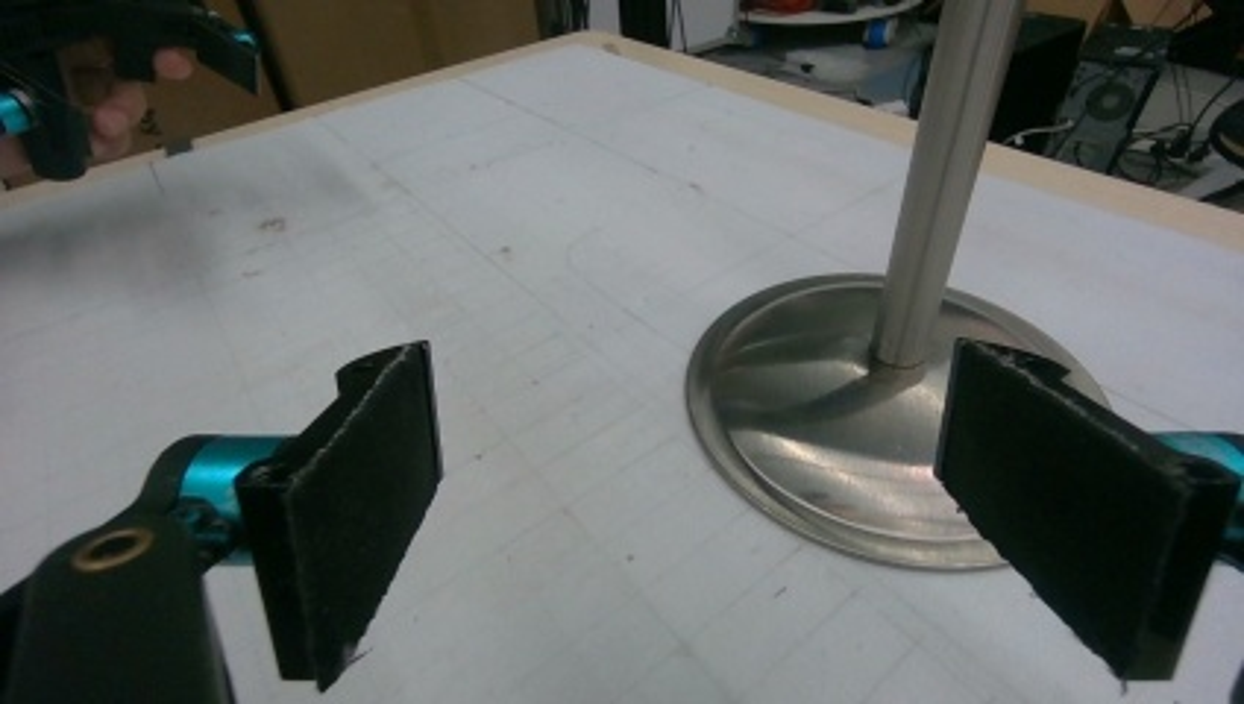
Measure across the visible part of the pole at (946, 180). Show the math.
True size ≈ 1.9 cm
Endpoints: (908, 171), (973, 188)
Size in the image = √((973 - 908)² + (188 - 171)²) = 67 px
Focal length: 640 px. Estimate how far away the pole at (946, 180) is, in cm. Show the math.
Distance = focal length × true size / size in the image = 640 × 1.9 / 67 = 18.1 cm
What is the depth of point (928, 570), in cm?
17.9
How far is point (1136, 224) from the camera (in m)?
0.308
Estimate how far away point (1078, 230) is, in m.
0.306
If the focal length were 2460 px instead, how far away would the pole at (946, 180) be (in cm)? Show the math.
Distance = focal length × true size / size in the image = 2460 × 1.9 / 67 = 69.8 cm
